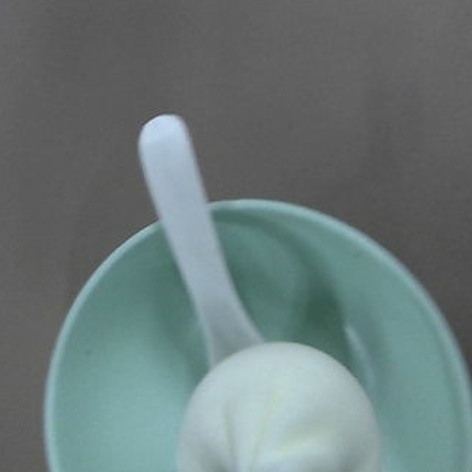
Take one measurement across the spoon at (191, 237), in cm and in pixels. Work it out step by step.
Real size ≈ 1.6 cm
Endpoints: (171, 245), (215, 230)
Apparent size = √((215 - 171)² + (245 - 230)²) = 46 px
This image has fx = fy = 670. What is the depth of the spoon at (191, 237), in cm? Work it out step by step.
Depth = focal length · real size / apparent size = 670 · 1.6 / 46 = 23.3 cm
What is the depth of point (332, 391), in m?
0.158
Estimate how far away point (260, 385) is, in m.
0.158
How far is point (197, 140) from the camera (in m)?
0.289
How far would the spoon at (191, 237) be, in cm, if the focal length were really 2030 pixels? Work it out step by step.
Depth = focal length · real size / apparent size = 2030 · 1.6 / 46 = 70.6 cm
